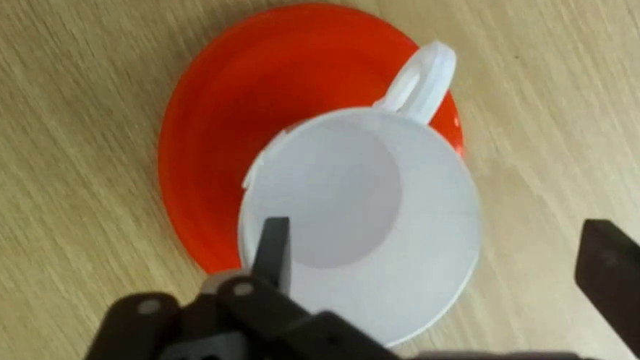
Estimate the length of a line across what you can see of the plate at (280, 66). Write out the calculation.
Actual size ≈ 11.4 cm
Opposite edges: (169, 219), (346, 7)
Apparent size = √((346 - 169)² + (219 - 7)²) = 276 px
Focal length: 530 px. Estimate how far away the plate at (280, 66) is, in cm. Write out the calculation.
Depth = focal length · actual size / apparent size = 530 · 11.4 / 276 = 21.9 cm
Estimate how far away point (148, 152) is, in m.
0.220
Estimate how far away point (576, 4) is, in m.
0.245
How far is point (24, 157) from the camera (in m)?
0.212
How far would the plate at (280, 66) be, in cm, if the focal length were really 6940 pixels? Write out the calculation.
Depth = focal length · actual size / apparent size = 6940 · 11.4 / 276 = 286.7 cm
